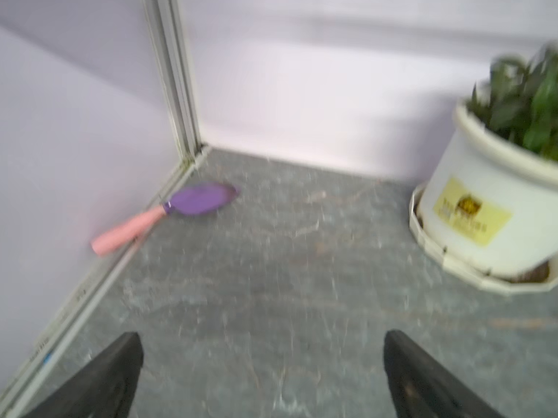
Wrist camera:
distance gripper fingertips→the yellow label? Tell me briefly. 278 mm in a straight line.
